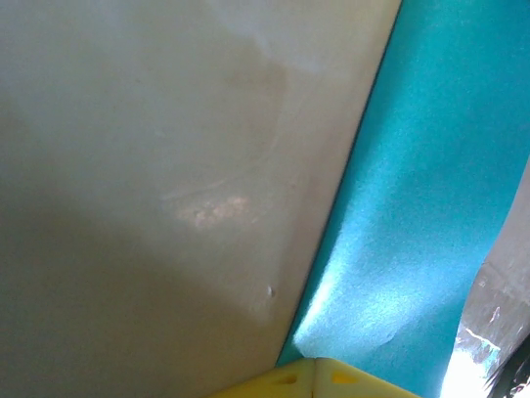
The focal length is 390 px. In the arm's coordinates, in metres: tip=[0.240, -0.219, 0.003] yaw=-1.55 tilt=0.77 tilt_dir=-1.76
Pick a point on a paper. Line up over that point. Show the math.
Paper: pixel (440, 196)
Spot straight below the gripper: (309, 378)
Offset right in the picture: about 0.043 m
Offset up in the picture: about 0.035 m
Picture right, in the arm's axes = (cos(yaw), sin(yaw)) = (cos(-1.55), sin(-1.55)) = (0.021, -1.000)
Picture up, in the arm's axes = (-sin(yaw), cos(yaw)) = (1.000, 0.021)
Move = offset right * picture right + offset up * picture up = 0.043 * (0.021, -1.000) + 0.035 * (1.000, 0.021) = (0.036, -0.042) m
New position = tip + move = (0.240, -0.219) + (0.036, -0.042) = (0.276, -0.261) m
Length of the move = sqrt(0.036^2 + (-0.042)^2) = 0.055 m
Lined up before the move (within 0.02 m)? 0.055 >= 0.02, so no
